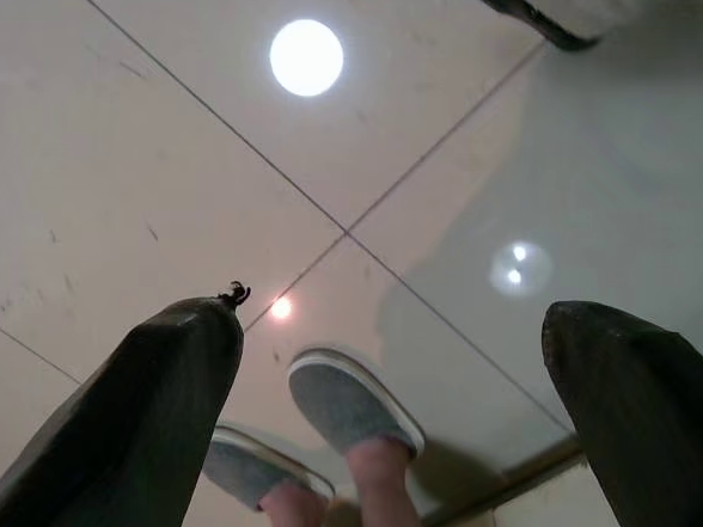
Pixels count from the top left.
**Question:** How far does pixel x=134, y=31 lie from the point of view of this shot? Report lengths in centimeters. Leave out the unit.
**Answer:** 54.5

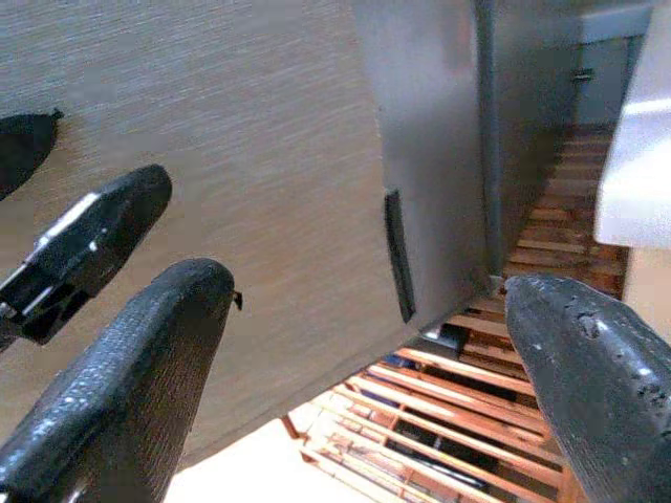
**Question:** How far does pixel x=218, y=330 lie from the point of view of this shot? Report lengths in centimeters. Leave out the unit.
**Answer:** 8.6

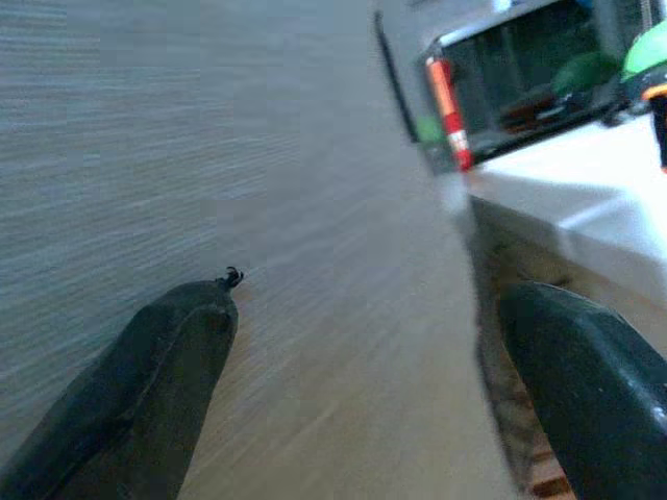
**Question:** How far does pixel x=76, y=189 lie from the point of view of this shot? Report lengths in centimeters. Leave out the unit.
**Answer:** 7.9

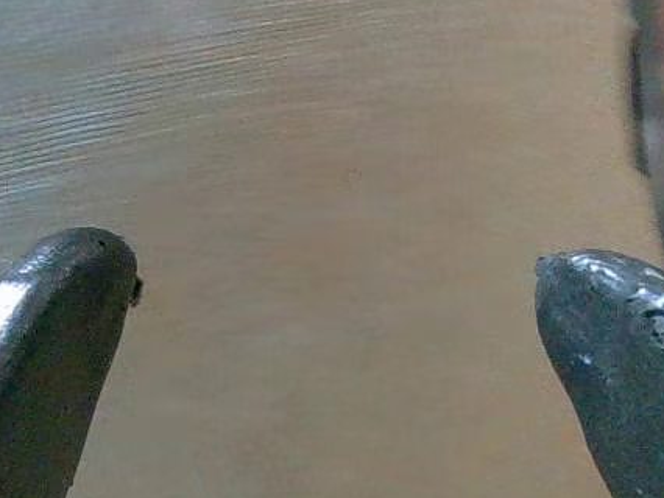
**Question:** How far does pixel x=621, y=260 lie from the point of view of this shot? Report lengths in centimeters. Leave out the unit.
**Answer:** 8.8

